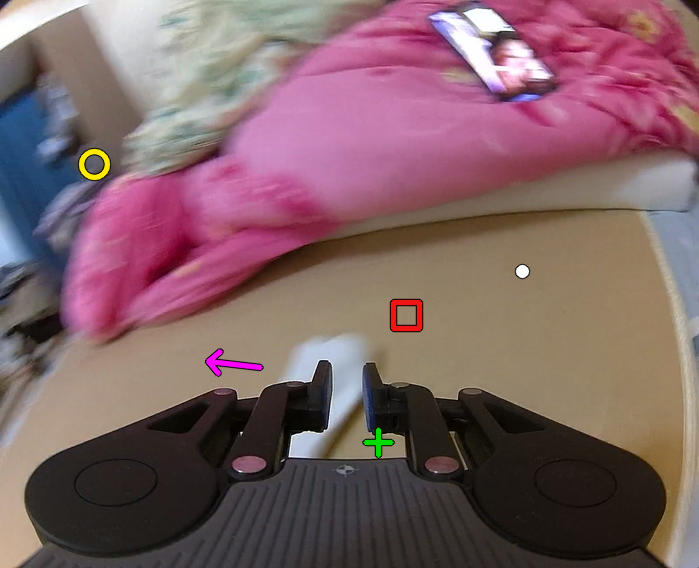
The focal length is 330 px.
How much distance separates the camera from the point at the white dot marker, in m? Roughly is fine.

The point at the white dot marker sits about 0.26 meters away.

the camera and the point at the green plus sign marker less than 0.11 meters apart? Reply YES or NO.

NO

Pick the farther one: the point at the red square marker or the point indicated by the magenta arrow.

Farther: the point indicated by the magenta arrow

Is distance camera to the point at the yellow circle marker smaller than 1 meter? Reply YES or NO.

NO

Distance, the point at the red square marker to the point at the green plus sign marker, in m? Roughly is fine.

roughly 0.12 meters

